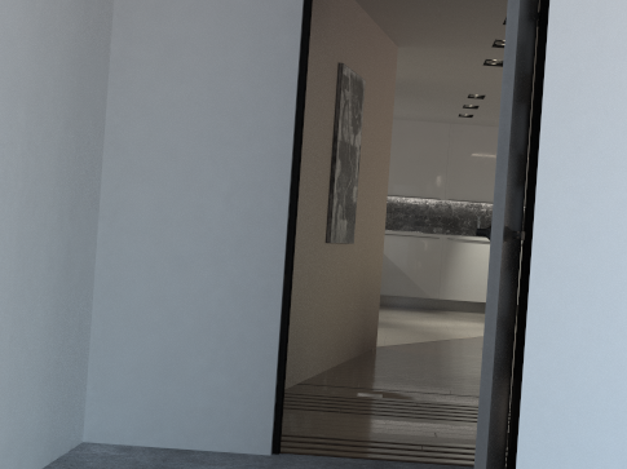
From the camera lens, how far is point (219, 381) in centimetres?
468

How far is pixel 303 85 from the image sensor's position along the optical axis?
4683 mm

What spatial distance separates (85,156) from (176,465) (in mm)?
1232

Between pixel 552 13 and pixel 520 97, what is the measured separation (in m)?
0.93

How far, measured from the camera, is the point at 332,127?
7.32 metres

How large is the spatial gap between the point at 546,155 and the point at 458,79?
8.03 meters

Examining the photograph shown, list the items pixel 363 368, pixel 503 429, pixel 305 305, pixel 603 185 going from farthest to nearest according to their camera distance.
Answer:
pixel 363 368 > pixel 305 305 > pixel 503 429 > pixel 603 185

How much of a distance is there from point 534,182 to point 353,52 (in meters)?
3.38

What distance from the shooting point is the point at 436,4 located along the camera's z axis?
7.59 metres

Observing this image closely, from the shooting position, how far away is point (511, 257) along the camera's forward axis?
4143 mm

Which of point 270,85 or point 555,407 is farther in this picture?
point 270,85

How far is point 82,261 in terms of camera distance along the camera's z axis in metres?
4.52

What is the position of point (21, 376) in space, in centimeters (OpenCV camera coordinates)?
(-97, 47, 389)

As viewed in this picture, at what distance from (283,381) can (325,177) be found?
8.88ft

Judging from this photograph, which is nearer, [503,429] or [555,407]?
[555,407]

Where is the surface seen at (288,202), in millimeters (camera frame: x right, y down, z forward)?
(-97, -132, 4669)

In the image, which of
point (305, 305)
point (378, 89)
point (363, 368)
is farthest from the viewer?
point (378, 89)

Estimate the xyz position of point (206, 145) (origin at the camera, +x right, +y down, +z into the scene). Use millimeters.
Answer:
(-431, -363, 4685)

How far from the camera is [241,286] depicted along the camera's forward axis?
4.67m

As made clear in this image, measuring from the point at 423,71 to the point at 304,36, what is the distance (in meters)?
6.14

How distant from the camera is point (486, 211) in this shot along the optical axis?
15.5 metres

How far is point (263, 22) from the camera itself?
467cm

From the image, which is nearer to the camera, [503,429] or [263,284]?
[503,429]
